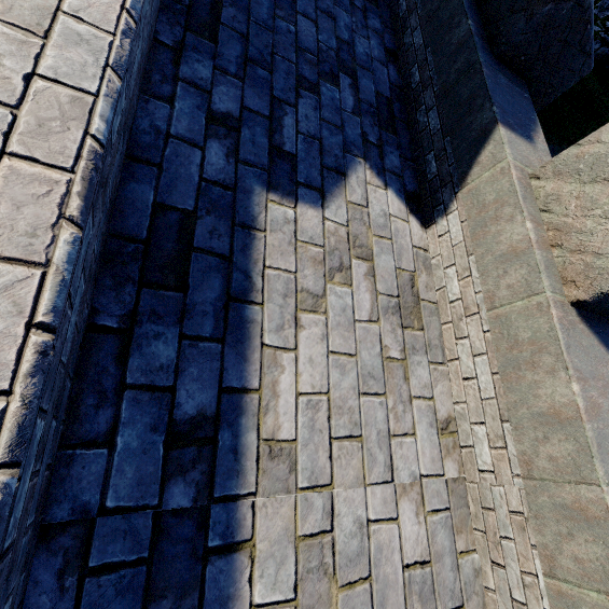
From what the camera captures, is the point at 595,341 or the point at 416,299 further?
the point at 416,299

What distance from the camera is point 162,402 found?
2.08m

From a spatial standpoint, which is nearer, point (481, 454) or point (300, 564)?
point (300, 564)

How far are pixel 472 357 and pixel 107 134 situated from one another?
10.3 feet

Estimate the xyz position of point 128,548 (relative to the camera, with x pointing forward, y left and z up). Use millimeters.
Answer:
(1791, 883, -1228)

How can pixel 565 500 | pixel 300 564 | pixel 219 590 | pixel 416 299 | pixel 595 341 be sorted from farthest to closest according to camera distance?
pixel 416 299, pixel 595 341, pixel 565 500, pixel 300 564, pixel 219 590

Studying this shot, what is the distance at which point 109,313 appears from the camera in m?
2.11

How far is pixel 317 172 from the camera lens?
3.34 meters

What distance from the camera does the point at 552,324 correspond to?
100 inches

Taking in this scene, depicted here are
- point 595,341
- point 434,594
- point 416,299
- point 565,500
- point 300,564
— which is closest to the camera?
point 300,564

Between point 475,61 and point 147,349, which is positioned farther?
point 475,61

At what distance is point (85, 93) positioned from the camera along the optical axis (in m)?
1.37

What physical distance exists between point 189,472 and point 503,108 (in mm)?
4253

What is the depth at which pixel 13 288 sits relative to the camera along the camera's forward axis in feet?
3.51

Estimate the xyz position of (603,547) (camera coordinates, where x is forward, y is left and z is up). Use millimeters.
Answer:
(2104, -1860, -1507)

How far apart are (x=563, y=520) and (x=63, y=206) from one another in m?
3.34

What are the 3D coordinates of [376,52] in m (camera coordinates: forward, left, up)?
(4.63, -0.99, 3.45)

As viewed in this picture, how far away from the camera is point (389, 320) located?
3172 mm

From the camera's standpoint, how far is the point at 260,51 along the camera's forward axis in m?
3.50

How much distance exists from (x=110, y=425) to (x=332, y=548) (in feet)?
5.26

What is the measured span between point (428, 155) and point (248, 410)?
11.6 feet

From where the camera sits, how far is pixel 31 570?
1.63 metres

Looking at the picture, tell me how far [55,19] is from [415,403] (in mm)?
3253
